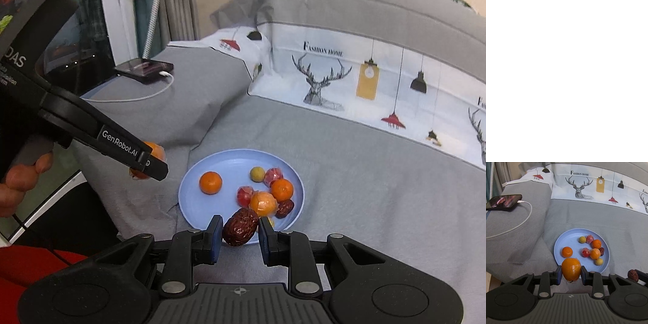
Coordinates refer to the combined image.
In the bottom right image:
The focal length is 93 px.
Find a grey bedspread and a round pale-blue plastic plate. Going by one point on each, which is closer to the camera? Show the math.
Grey bedspread: at (618, 222), depth ~ 45.4 cm
Round pale-blue plastic plate: at (567, 239), depth ~ 35.1 cm
Depths: 35.1 < 45.4
Closer: round pale-blue plastic plate
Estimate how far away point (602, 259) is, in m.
0.309
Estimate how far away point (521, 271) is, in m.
0.187
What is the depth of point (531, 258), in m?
0.243
